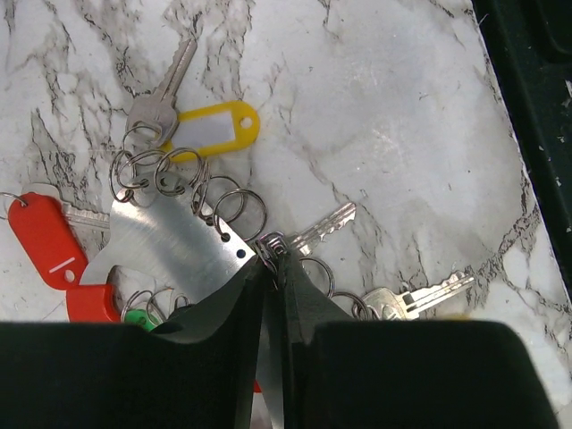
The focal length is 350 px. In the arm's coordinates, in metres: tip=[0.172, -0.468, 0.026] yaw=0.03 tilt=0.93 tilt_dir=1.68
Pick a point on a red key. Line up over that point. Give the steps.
Red key: pixel (38, 223)
Spot straight below the gripper: (274, 261)
Offset right in the picture ≈ -0.110 m
Offset up in the picture ≈ 0.017 m
Picture right, in the arm's axes = (cos(yaw), sin(yaw)) = (cos(0.03), sin(0.03)) = (1.000, 0.030)
Picture up, in the arm's axes = (-sin(yaw), cos(yaw)) = (-0.030, 1.000)
Move = offset right * picture right + offset up * picture up = -0.110 * (1.000, 0.030) + 0.017 * (-0.030, 1.000) = (-0.111, 0.014) m
Target = tip + move = (0.172, -0.468) + (-0.111, 0.014) = (0.061, -0.454) m
Length of the move = sqrt((-0.111)^2 + 0.014^2) = 0.112 m
Lined up before moving (within 0.02 m)? 0.112 >= 0.02, so no
